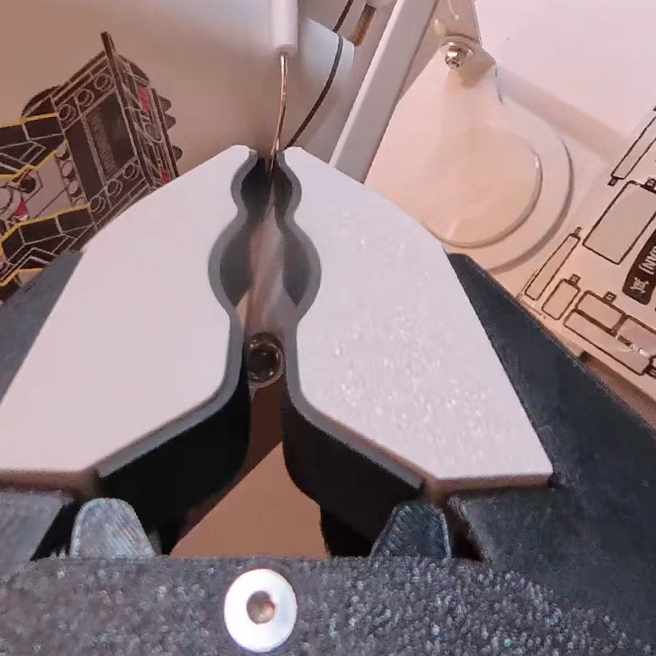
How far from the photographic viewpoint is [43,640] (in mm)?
52

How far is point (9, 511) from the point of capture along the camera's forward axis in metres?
0.062

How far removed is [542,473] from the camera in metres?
0.072

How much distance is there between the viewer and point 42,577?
0.055 meters

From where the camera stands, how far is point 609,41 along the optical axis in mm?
267
